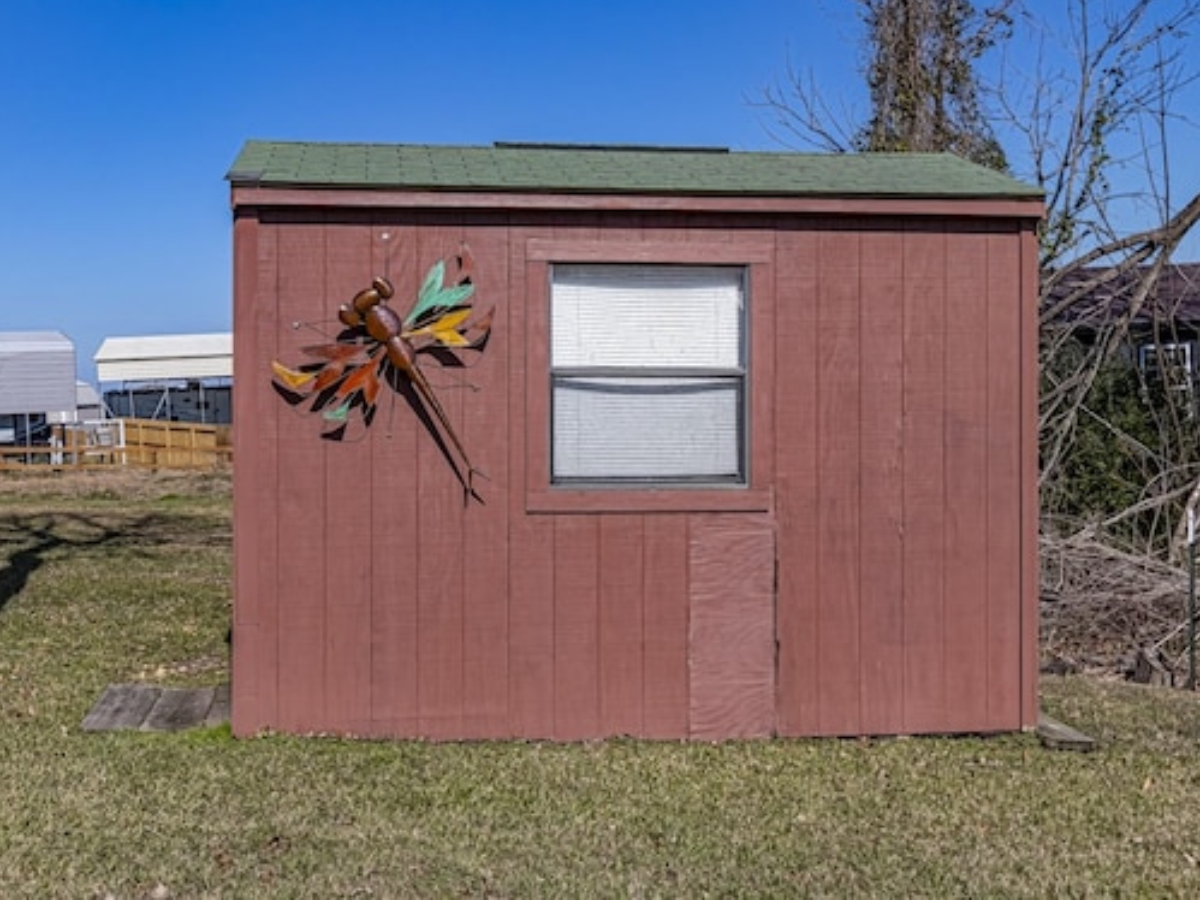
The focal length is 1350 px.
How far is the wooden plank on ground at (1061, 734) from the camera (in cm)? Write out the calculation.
Opposite edges: (1036, 722), (1094, 749)
Real size ≈ 24.7 cm
Size in pixels = √((1094 - 1036)² + (749 - 722)²) = 64 px
Depth = focal length × real size / size in pixels = 1350 × 24.7 / 64 = 521.0 cm
